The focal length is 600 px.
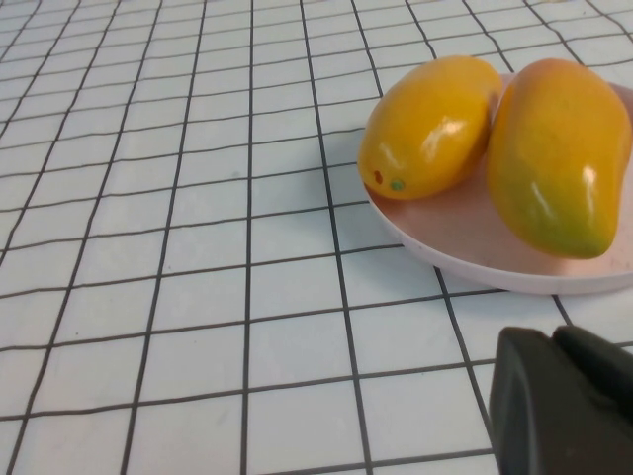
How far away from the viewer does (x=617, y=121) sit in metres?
0.285

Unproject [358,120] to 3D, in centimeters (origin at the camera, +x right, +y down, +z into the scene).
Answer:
(3.2, -8.7, 41.4)

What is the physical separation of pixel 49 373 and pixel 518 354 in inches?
9.77

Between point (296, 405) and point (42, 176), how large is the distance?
268 mm

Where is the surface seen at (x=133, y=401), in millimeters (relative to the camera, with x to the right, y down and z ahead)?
(-80, 69, 267)

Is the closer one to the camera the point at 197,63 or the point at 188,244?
the point at 188,244

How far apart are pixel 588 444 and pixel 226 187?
0.324 metres

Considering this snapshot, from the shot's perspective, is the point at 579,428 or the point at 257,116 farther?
the point at 257,116

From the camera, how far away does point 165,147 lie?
423mm

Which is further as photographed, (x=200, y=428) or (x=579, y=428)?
(x=200, y=428)

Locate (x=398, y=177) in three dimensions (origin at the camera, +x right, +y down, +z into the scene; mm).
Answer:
(43, -34, 302)

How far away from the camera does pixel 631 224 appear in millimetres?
304

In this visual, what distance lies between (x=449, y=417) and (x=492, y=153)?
5.21 inches

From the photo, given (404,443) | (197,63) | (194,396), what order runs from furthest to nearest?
(197,63), (194,396), (404,443)

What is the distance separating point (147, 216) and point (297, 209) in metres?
0.093

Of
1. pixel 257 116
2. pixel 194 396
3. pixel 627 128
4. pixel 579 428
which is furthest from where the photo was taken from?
pixel 257 116

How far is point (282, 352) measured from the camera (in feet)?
0.903

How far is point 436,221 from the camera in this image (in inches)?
12.76

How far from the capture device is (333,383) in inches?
10.22

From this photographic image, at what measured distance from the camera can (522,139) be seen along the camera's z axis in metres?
0.278

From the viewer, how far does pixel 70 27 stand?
2.051ft

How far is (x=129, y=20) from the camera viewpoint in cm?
61.6

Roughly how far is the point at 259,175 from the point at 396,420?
0.635 feet
